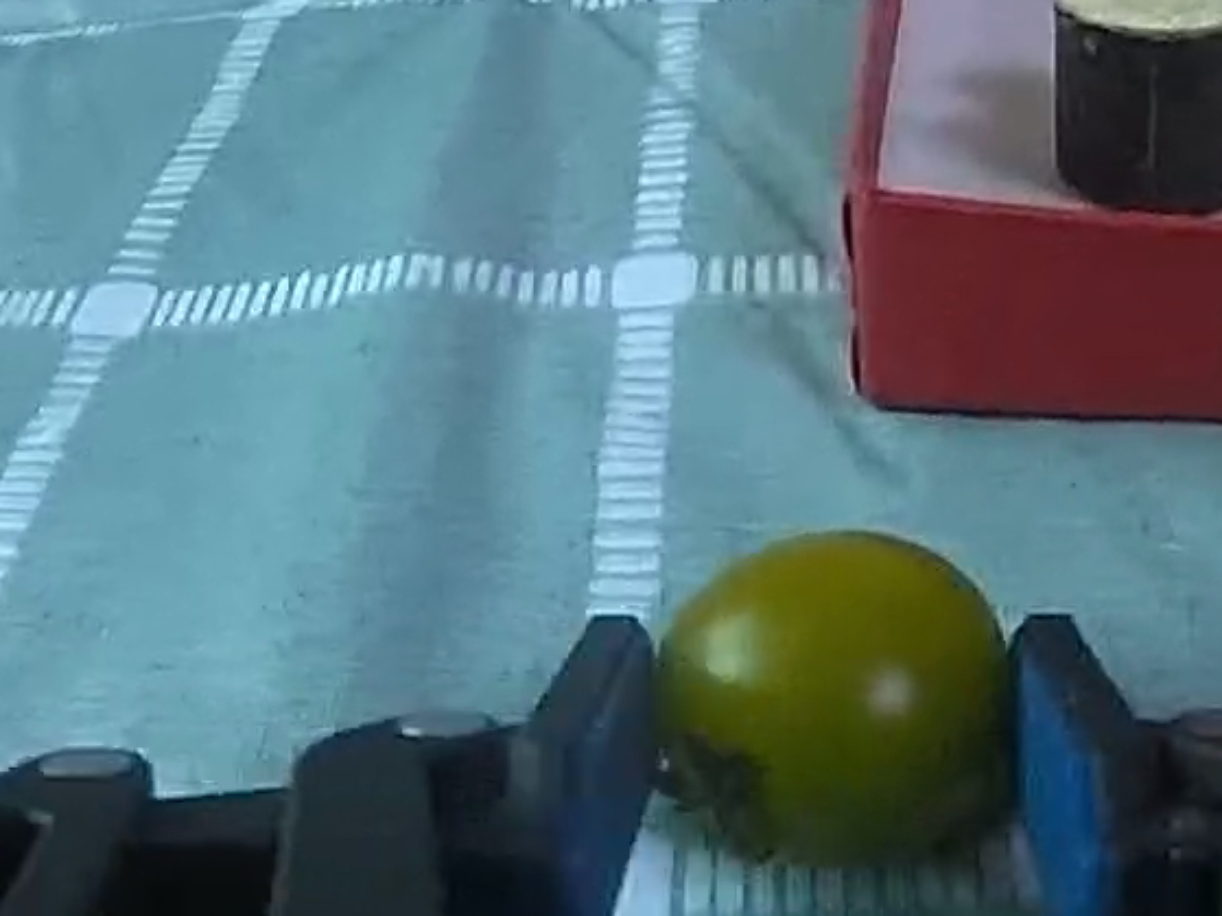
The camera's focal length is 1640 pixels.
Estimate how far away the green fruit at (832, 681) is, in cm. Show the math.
Real size ≈ 3.1 cm
Edge pixels: (823, 535), (844, 865)
Apparent size = √((844 - 823)² + (865 - 535)²) = 331 px
Distance from the camera = focal length × real size / apparent size = 1640 × 3.1 / 331 = 15.4 cm
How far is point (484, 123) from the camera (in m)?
0.28
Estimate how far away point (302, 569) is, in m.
0.19
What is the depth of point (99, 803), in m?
0.09
